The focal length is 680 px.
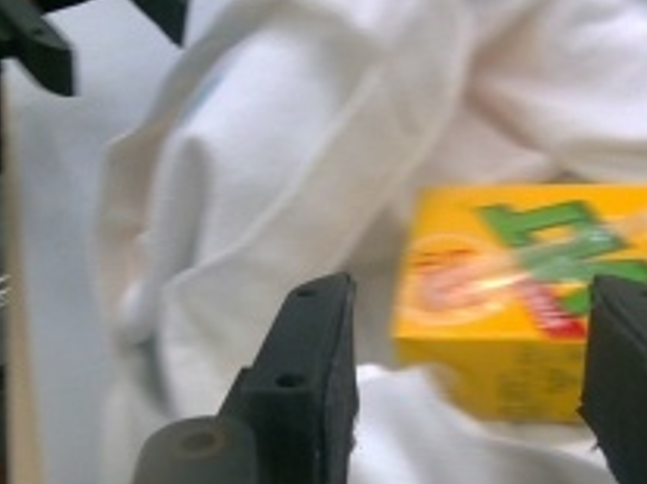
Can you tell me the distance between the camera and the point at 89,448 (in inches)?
9.29

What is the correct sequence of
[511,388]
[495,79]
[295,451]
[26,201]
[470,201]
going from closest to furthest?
[295,451] < [511,388] < [470,201] < [495,79] < [26,201]

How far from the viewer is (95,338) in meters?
0.274

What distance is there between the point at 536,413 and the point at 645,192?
7.5cm

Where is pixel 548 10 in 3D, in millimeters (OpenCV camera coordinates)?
(95, -97, 282)

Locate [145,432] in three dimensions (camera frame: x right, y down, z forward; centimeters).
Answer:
(-5.8, 6.3, 22.9)

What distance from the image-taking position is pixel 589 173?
24.7 centimetres

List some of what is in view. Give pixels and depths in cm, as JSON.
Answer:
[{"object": "yellow box", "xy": [532, 270], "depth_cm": 18.3}]

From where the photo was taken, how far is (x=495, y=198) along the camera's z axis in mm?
208

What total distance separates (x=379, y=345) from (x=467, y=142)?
0.103 metres

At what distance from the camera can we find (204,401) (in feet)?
0.686

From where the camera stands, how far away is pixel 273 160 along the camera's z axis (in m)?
0.227

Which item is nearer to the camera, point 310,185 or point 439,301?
point 439,301

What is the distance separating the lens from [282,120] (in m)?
0.232

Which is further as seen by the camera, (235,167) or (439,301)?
(235,167)

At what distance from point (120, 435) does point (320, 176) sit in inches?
4.30

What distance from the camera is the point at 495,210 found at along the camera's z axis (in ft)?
0.666
